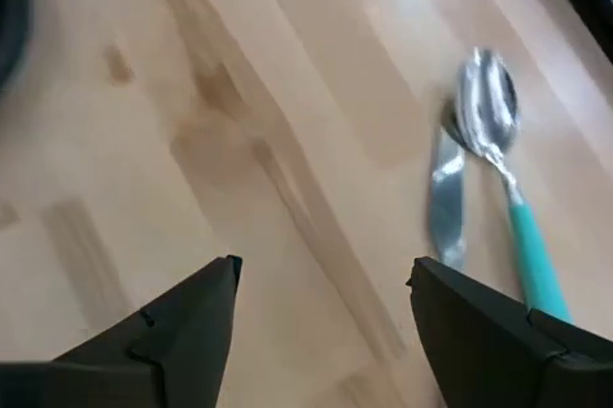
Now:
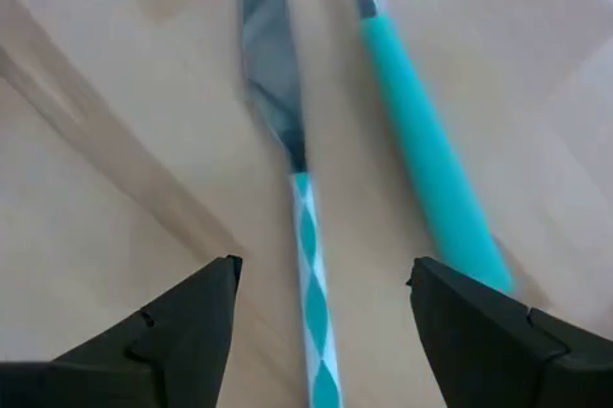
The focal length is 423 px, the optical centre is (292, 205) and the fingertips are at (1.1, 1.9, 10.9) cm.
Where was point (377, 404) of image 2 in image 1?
out of view
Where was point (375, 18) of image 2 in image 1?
[516, 196]
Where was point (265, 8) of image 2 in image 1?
[448, 164]
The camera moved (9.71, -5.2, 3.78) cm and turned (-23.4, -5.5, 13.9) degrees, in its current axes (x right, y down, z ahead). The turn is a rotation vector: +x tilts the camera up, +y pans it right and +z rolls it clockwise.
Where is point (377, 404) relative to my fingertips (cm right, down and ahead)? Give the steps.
Match in image 1: out of view, so can't triangulate
Depth by eye ≈ 17.7 cm
Right of the camera = (x - centre x) × depth / focal length = (377 - 292) × 17.7 / 423 = 3.6 cm
Down from the camera = (y - centre y) × depth / focal length = (404 - 205) × 17.7 / 423 = 8.3 cm
From the fingertips = (right, down, depth) - fingertips = (3.6, 8.3, 17.7) - (1.1, 1.9, 10.9) = (2.5, 6.4, 6.8) cm
Between the fingers? no
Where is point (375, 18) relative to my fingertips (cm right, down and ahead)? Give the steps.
Match in image 1: (516, 196)
Lens distortion: small
Without the rotation = (516, 196) rotated by (23.4, 5.5, -13.9) degrees = (572, -68)
Disparity in x = 572 - 375 = 197 px
Pixels from centre = 572 - 292 = 280 px
Depth = (focal length × move right - pixels from centre × move ahead) / disparity = (423 × 9.71 - 280 × 3.78) / 197 = (4107.33 - 1058.4) / 197 = 3048.93 / 197 = 15.5 cm
Right of the camera = (x - centre x) × depth / focal length = (375 - 292) × 15.5 / 423 = 3.0 cm
Down from the camera = (y - centre y) × depth / focal length = (18 - 205) × 15.5 / 423 = -6.9 cm
From the fingertips = (right, down, depth) - fingertips = (3.0, -6.9, 15.5) - (1.1, 1.9, 10.9) = (1.9, -8.8, 4.6) cm
Between the fingers? no
